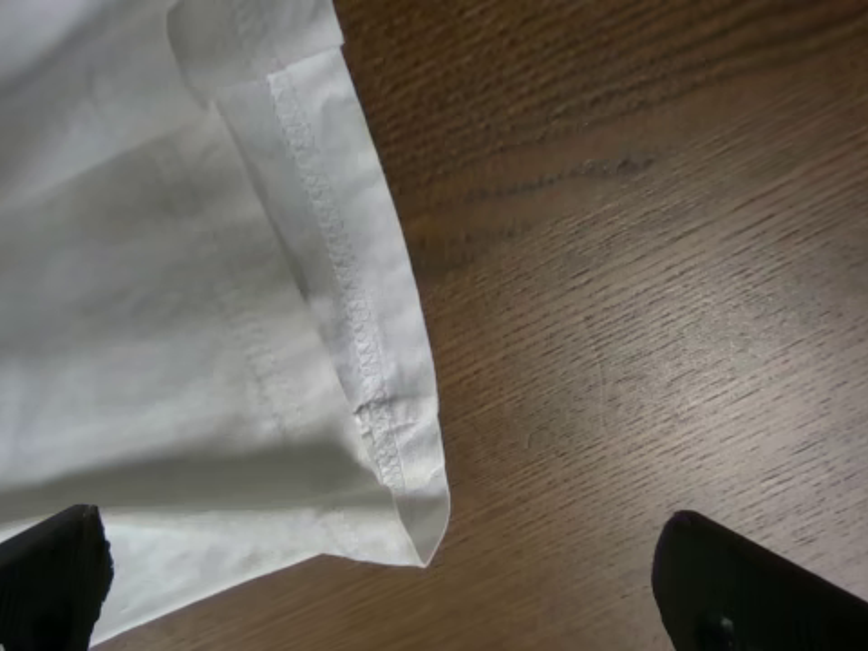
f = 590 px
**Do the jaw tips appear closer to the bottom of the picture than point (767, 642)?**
no

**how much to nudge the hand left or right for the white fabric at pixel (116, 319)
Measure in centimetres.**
7.0 centimetres left

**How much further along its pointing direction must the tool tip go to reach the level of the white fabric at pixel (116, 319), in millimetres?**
69 millimetres

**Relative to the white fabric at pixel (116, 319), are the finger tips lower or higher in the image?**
lower

